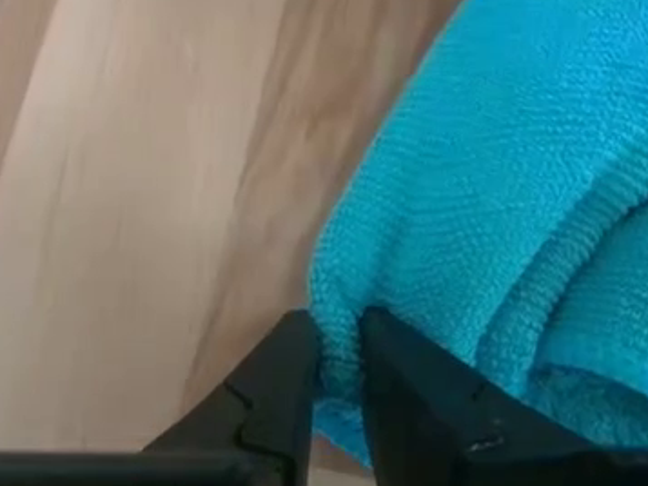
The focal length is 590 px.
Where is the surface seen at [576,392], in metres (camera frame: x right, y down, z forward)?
(0.045, 0.027, 0.111)

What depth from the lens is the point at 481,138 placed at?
0.111m

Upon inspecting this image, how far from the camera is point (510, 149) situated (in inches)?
4.35

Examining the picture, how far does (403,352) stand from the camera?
0.285 ft

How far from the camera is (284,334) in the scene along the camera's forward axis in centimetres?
9.2

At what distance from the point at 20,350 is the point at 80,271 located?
16 mm

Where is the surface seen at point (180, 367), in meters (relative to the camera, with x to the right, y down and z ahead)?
(-0.025, 0.021, 0.099)

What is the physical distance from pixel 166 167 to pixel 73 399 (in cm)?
4.2

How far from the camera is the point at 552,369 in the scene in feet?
0.359

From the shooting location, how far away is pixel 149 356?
3.85 inches

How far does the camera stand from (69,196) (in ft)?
0.318

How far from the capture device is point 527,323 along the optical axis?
0.355 ft

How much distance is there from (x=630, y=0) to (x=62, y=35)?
0.108 metres

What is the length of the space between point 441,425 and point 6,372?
2.76 inches

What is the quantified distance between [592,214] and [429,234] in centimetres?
3.3

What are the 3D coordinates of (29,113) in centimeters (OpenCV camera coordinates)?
(-5.1, -2.2, 9.7)

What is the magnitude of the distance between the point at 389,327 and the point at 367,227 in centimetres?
1.9

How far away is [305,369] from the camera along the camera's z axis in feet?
0.266
